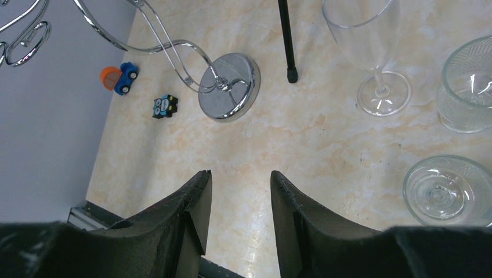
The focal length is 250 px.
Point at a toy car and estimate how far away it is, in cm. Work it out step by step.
Pixel: (116, 77)
Edges: (110, 90), (125, 62)
Size in the image = √((125 − 110)² + (90 − 62)²) = 32 px
Real size ≈ 9.1 cm
Distance from the camera = focal length × real size / size in the image = 250 × 9.1 / 32 = 71.1 cm
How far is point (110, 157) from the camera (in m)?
0.720
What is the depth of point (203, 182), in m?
0.120
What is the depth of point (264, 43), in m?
0.501
